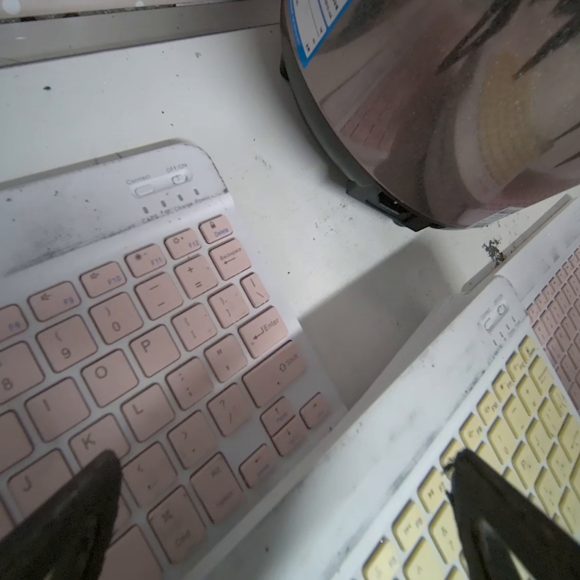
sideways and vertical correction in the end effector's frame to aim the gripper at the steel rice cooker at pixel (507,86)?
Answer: 8.0cm to the right, then 9.1cm up
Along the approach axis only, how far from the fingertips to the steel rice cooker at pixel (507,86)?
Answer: 7.3cm
